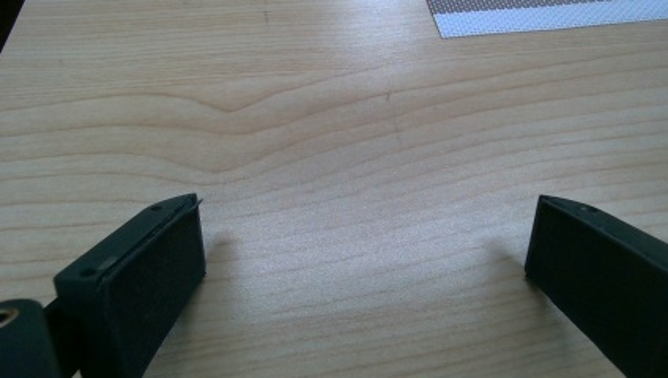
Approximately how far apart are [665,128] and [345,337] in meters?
0.131

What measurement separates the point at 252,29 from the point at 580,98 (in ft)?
0.428

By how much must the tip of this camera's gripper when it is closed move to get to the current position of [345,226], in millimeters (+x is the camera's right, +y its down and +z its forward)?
(-7, 5, -10)

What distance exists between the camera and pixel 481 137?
117 mm

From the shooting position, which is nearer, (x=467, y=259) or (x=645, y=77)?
(x=467, y=259)

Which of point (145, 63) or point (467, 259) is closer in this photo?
point (467, 259)

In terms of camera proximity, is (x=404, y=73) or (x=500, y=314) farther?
(x=404, y=73)

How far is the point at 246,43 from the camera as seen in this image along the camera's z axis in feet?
0.456

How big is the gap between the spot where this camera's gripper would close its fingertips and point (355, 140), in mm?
23

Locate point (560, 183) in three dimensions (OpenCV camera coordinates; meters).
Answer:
(0.073, -0.002, 0.109)

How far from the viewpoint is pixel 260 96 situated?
12.6 cm

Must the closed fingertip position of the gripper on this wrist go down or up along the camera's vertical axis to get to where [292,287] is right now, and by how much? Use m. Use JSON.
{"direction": "down", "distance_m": 0.021}

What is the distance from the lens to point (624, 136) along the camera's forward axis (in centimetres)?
11.7

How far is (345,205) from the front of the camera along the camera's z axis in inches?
4.15

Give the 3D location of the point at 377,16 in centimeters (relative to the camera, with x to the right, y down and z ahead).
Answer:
(1.9, -7.4, 14.6)

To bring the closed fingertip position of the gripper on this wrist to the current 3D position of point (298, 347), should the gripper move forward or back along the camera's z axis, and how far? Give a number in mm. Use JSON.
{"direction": "back", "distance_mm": 25}

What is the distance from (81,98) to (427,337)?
0.144m

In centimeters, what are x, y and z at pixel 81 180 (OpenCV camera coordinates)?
(-8.2, -0.3, 11.0)

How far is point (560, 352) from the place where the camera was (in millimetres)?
87

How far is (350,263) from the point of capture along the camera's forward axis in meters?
0.097

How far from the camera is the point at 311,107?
4.84 inches

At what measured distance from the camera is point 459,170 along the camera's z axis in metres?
0.111

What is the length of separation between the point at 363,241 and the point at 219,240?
0.139 feet

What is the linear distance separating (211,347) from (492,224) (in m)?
0.086
